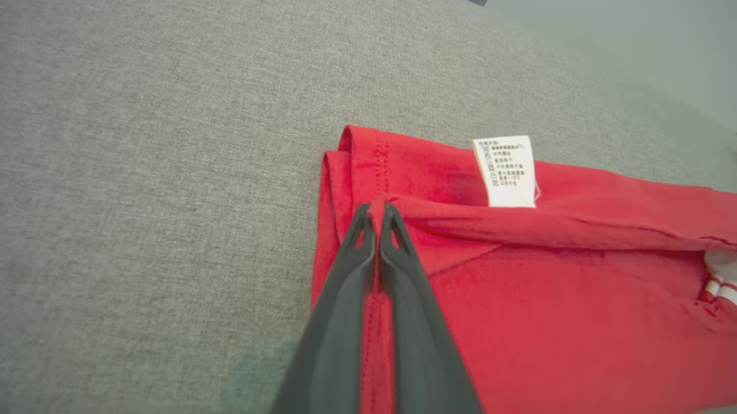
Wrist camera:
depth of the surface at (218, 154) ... 132mm
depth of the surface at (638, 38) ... 599mm
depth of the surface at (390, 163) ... 142mm
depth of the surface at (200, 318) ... 106mm
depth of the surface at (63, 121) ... 119mm
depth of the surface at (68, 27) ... 140mm
